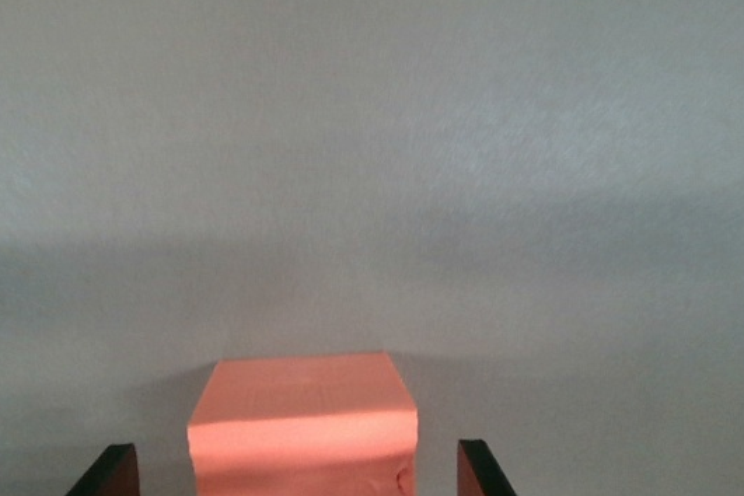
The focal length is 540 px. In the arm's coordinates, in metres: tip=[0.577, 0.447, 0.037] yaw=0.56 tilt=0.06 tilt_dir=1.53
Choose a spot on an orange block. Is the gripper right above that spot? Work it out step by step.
Orange block: at (303, 470)
Where the gripper would land: (298, 451)
Offset right in the image ~ 0.002 m
Offset up in the image ~ 0.005 m (measured parallel to the ground, though from here the point appears below the landing spot)
Image right, in the arm's axes = (cos(yaw), sin(yaw)) = (cos(0.56), sin(0.56)) = (0.847, 0.531)
Image up, in the arm's axes = (-sin(yaw), cos(yaw)) = (-0.531, 0.847)
Move = offset right * image right + offset up * image up = 0.002 * (0.847, 0.531) + 0.005 * (-0.531, 0.847) = (-0.001, 0.005) m
New position = tip + move = (0.577, 0.447) + (-0.001, 0.005) = (0.576, 0.452) m
Distance to move = sqrt((-0.001)**2 + 0.005**2) = 0.005 m
Lined up (within 0.02 m)? 0.005 < 0.02, so yes
